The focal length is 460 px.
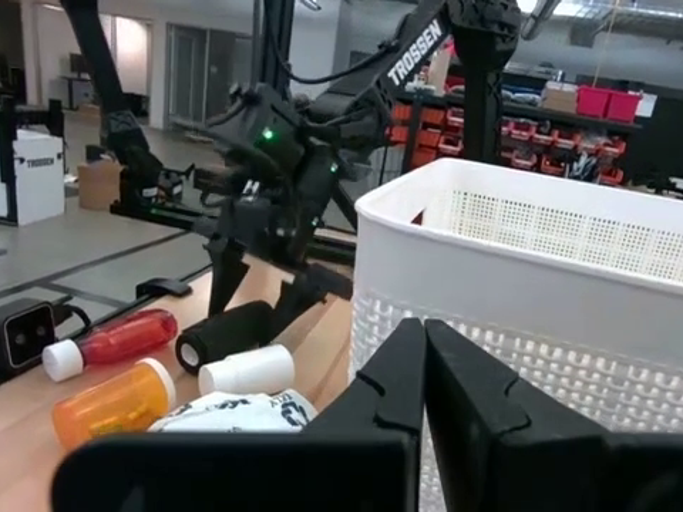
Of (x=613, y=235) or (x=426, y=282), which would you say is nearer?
(x=426, y=282)

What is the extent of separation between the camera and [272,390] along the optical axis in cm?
38.8

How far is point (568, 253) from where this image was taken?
375 mm

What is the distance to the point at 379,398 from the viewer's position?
66 millimetres

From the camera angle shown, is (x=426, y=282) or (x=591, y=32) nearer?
(x=426, y=282)

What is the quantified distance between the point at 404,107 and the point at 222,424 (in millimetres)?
2452

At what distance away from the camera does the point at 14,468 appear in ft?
0.985

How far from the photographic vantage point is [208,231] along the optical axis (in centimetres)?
49.4

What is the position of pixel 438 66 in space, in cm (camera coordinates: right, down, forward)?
(57.1, -110.8, 265.8)

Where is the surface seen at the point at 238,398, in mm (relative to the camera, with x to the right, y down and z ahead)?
(-69, 96, 315)

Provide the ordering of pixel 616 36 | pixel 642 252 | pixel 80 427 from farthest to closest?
pixel 616 36, pixel 642 252, pixel 80 427

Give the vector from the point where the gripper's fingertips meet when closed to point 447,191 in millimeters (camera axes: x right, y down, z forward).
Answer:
(68, -72, 265)

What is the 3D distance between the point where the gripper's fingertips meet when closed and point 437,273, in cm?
2.8

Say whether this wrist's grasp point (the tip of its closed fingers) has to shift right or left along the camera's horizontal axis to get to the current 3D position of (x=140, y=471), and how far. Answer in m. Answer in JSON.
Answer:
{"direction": "left", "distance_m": 0.034}

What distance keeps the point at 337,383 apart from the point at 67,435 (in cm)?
21.2

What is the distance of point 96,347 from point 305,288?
184 mm

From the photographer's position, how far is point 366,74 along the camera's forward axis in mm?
488

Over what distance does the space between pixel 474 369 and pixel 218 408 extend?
0.868 feet

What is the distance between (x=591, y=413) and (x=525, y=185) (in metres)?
0.278

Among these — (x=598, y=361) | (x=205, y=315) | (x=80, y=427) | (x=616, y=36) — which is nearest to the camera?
(x=598, y=361)

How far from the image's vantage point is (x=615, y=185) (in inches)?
76.54

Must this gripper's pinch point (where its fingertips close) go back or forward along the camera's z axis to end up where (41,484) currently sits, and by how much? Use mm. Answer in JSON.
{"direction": "forward", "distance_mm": 183}

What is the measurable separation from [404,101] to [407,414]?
8.657 feet

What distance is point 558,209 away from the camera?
369 mm

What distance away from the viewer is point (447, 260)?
0.127 m

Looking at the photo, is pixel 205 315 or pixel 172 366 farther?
pixel 205 315

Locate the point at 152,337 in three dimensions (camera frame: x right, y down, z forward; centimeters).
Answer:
(-17.4, 7.6, 44.1)
